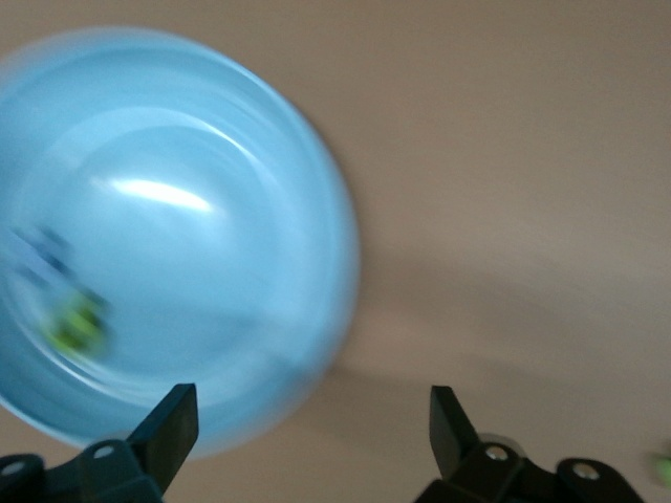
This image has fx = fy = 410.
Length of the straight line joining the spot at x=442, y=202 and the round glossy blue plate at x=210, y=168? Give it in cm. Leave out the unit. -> 12.3
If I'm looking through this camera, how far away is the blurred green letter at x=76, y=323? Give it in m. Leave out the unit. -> 0.209
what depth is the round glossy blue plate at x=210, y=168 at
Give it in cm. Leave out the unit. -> 20.9
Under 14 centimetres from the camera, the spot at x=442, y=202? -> No
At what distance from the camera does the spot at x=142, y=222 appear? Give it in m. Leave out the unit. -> 0.211
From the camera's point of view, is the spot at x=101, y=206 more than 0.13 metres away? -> Yes
